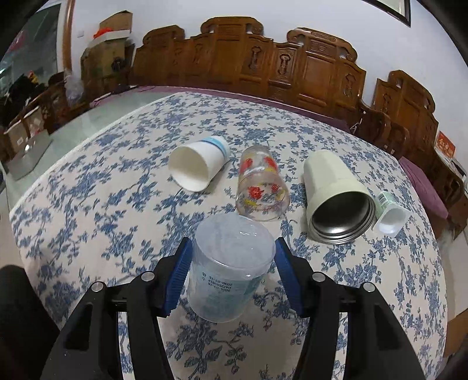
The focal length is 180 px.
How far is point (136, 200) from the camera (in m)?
0.24
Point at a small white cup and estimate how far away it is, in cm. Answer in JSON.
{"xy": [194, 164], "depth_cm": 23.7}
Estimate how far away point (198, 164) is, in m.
0.23
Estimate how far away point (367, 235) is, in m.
0.23
